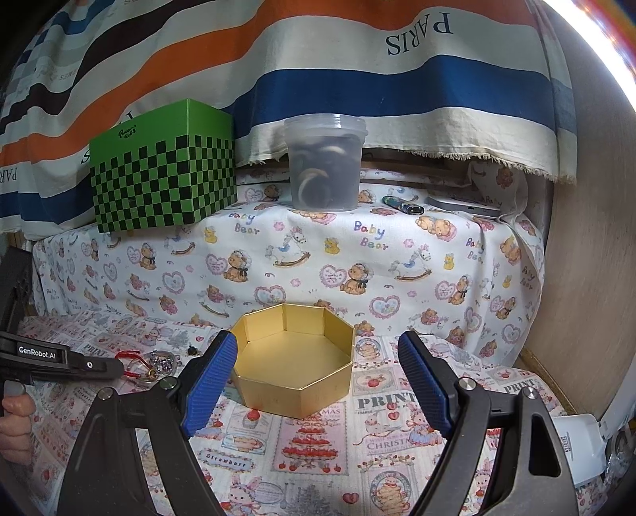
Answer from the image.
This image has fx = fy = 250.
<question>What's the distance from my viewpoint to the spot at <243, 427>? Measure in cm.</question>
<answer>15.9</answer>
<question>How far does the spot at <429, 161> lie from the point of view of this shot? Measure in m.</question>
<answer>0.346</answer>
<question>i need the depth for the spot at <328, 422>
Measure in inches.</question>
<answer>6.6</answer>
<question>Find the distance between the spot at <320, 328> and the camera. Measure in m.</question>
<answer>0.275</answer>
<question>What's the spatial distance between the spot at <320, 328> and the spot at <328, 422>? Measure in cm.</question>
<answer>12.1</answer>
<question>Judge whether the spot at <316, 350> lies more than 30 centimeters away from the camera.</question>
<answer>No.</answer>
